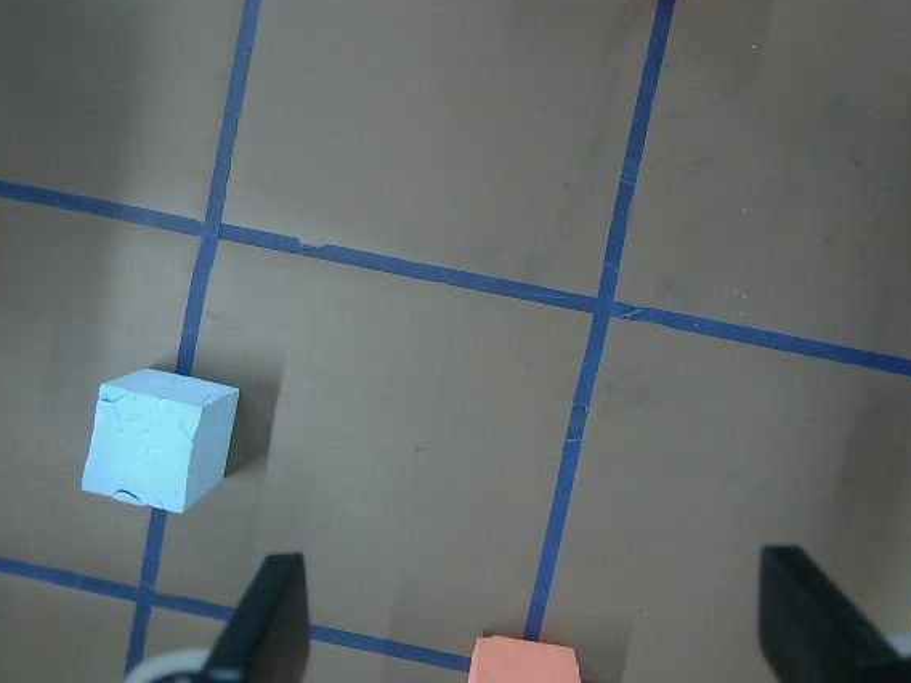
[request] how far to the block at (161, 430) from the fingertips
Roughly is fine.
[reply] about 31cm
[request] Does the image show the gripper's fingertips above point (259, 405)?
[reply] no
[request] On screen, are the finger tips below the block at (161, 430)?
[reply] yes
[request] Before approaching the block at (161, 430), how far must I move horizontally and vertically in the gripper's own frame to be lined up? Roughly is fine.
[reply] left: 18cm, then down: 4cm
